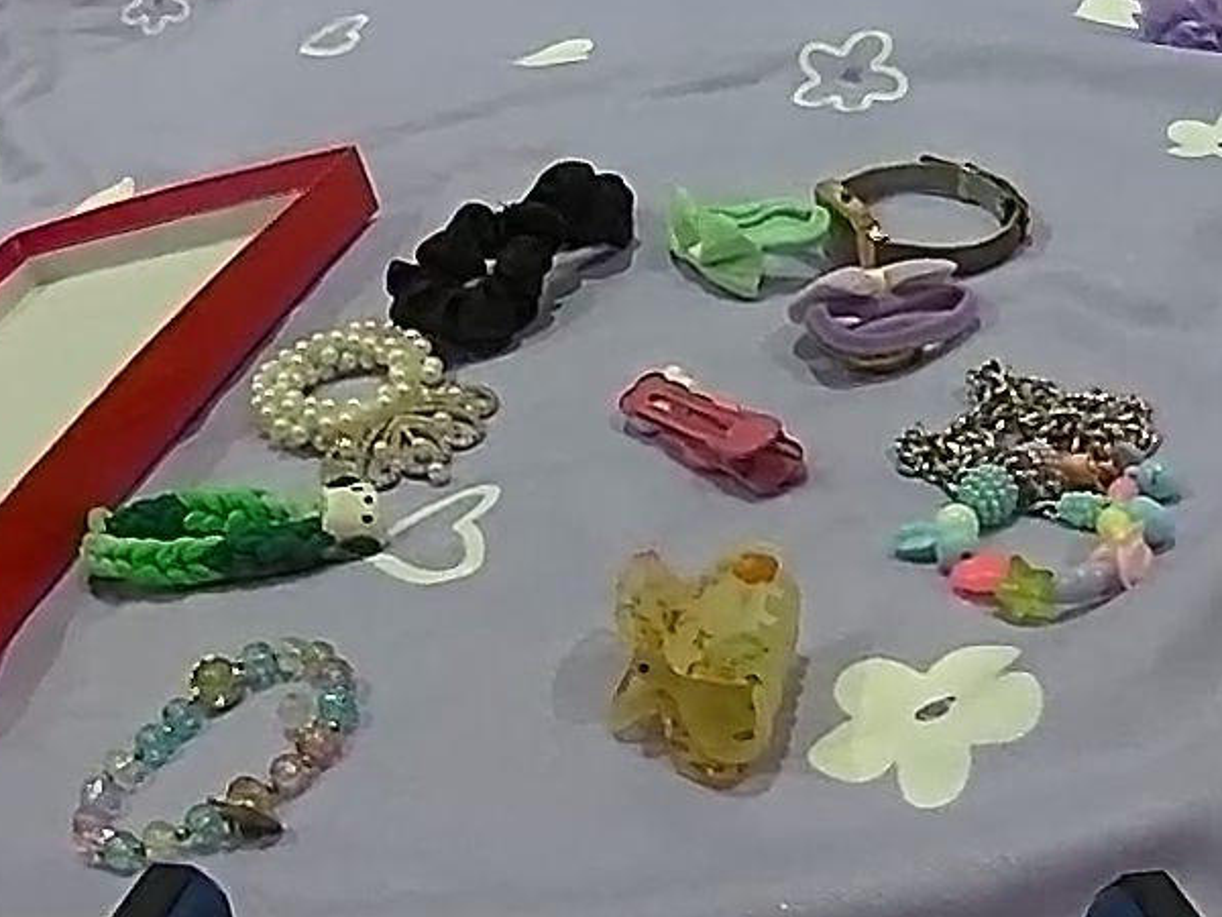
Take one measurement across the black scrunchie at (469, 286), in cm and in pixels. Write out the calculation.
Physical span ≈ 7.8 cm
Edge pixels: (419, 331), (612, 174)
Span in pixels = sqrt((612 - 419)^2 + (331 - 174)^2) = 249 px
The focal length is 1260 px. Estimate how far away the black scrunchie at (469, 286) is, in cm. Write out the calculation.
Depth = focal length * physical span / span in pixels = 1260 * 7.8 / 249 = 39.5 cm
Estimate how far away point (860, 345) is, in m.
0.317
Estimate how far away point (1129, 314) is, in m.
0.318
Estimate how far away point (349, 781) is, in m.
0.241
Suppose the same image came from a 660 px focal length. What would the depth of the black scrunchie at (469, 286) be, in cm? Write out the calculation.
Depth = focal length * physical span / span in pixels = 660 * 7.8 / 249 = 20.7 cm
